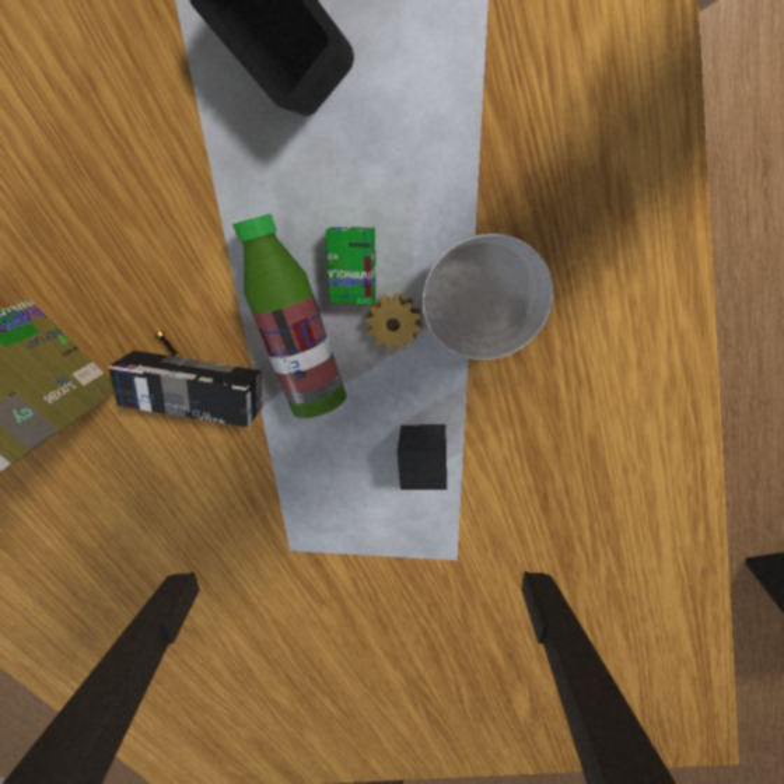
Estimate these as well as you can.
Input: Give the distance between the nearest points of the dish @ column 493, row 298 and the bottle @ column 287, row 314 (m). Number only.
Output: 0.086
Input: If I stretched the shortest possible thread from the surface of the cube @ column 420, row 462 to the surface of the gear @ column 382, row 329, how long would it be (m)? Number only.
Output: 0.086
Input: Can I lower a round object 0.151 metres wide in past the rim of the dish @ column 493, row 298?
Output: no
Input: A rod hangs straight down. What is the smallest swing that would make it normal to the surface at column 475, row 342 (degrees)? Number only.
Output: 73
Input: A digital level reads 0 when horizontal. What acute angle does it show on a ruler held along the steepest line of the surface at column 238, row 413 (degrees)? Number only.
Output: 1
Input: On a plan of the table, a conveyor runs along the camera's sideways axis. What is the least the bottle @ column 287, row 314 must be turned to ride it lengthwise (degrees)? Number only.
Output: 76
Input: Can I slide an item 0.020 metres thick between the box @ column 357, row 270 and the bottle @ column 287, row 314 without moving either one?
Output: no
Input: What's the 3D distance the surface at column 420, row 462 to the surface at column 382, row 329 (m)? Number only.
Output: 0.125
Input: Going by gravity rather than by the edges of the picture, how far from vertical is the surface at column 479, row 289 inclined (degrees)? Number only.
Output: 90
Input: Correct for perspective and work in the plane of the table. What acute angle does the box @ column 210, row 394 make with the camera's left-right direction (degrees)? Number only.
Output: 7
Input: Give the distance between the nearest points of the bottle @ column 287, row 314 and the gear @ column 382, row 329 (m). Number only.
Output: 0.034
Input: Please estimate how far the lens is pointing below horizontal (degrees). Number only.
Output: 61
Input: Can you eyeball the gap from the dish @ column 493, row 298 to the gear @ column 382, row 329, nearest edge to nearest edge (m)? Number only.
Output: 0.011
